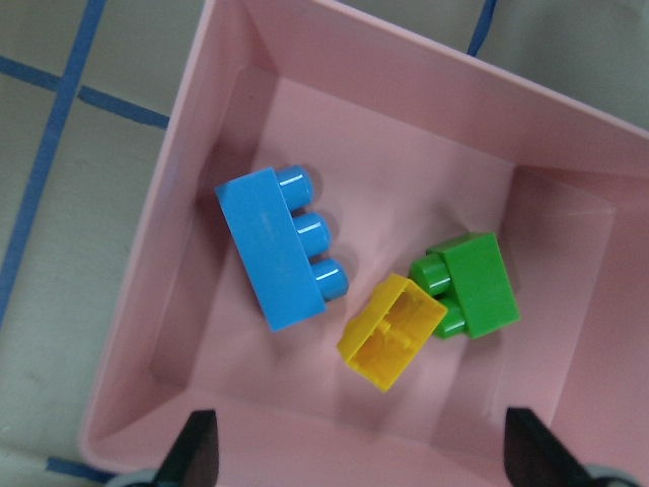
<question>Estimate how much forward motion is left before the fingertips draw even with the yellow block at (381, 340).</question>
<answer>Still 132mm.</answer>
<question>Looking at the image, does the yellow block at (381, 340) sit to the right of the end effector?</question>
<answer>yep</answer>
